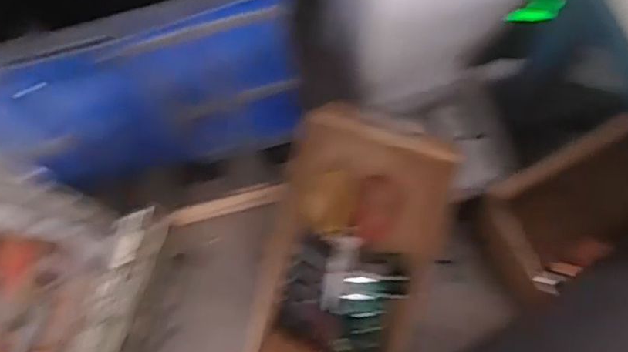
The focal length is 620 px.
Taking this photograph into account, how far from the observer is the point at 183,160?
0.930 metres

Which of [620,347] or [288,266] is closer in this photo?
[620,347]

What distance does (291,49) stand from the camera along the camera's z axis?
2.773 feet

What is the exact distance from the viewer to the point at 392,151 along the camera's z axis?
876 millimetres

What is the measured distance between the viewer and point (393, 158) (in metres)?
0.880

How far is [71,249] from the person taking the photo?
89.3cm

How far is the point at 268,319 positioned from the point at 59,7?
1.671ft

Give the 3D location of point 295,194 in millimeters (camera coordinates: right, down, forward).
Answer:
(-27, 27, 902)

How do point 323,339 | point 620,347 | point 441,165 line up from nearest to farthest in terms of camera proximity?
1. point 620,347
2. point 441,165
3. point 323,339

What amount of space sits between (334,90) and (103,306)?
446 millimetres

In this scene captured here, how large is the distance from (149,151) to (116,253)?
260 millimetres

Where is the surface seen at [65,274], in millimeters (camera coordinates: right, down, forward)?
(-351, 140, 890)

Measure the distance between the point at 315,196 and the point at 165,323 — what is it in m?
0.274

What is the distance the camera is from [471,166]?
0.949 m

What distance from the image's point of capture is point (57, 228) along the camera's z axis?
2.930 ft

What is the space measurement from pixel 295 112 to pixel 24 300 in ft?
1.548

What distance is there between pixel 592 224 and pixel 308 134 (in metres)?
0.628

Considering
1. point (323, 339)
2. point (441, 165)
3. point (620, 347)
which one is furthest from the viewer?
point (323, 339)

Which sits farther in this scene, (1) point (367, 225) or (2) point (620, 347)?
(1) point (367, 225)

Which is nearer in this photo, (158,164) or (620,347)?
(620,347)

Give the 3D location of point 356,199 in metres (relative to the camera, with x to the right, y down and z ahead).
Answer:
(0.064, 0.036, 0.919)

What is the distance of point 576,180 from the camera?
3.816ft

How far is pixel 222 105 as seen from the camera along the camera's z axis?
871 mm
